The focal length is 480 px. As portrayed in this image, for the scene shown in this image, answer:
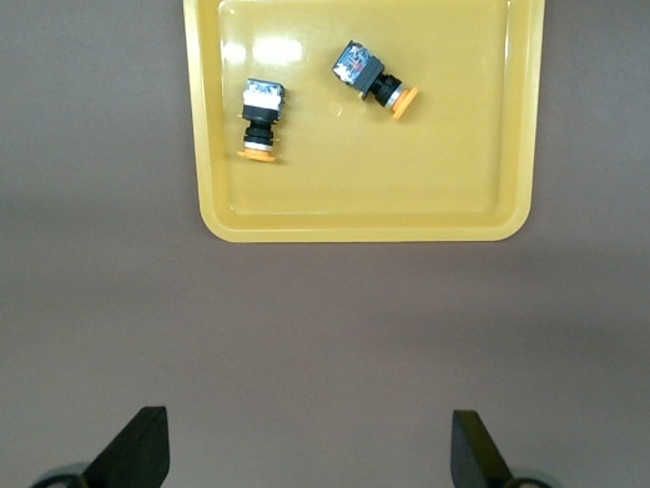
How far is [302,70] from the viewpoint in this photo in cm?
48.8

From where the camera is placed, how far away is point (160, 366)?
1.871 ft

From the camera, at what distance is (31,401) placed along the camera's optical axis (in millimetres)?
594

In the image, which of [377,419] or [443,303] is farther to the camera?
[377,419]

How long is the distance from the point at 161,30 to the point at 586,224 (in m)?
0.481

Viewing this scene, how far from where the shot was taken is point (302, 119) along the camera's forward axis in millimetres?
498

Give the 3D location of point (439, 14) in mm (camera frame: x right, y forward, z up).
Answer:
(112, 464, 224)

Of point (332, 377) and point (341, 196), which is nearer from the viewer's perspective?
point (341, 196)

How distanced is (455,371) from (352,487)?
0.196 m

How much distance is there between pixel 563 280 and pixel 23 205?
596mm

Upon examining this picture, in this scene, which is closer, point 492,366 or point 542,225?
point 542,225

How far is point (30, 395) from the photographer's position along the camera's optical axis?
59.3 centimetres

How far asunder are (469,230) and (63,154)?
1.433 ft

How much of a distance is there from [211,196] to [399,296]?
8.92 inches

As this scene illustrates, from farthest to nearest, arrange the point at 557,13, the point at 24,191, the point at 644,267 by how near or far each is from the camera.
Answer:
the point at 24,191
the point at 644,267
the point at 557,13

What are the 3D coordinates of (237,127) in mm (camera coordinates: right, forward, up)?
(-90, 505, 120)

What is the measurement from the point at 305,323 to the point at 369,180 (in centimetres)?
17.6

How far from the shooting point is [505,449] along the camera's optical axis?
55.8 centimetres

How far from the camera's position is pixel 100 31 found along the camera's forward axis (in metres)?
0.494

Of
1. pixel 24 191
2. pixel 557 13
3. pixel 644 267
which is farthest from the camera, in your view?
pixel 24 191

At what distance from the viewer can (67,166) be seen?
527 millimetres

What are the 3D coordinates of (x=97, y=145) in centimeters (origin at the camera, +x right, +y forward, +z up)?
(-24.0, 52.0, 10.5)

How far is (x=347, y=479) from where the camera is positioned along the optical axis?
584 mm
